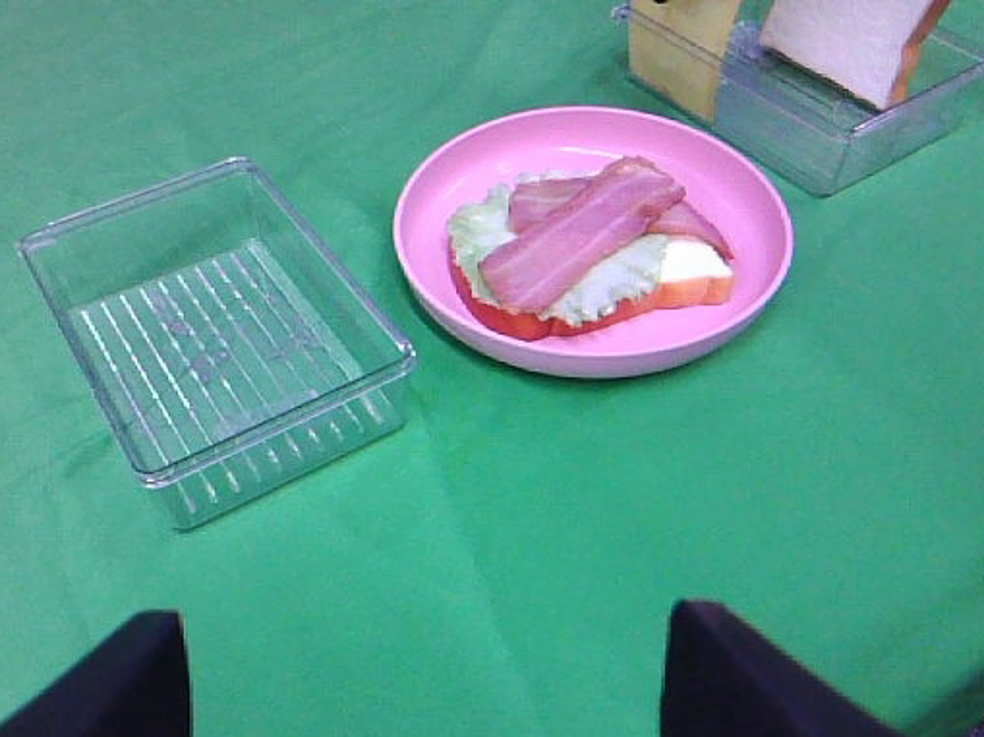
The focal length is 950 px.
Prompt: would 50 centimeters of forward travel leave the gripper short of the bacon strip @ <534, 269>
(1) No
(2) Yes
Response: 1

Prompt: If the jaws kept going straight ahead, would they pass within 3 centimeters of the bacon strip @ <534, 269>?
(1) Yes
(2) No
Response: 2

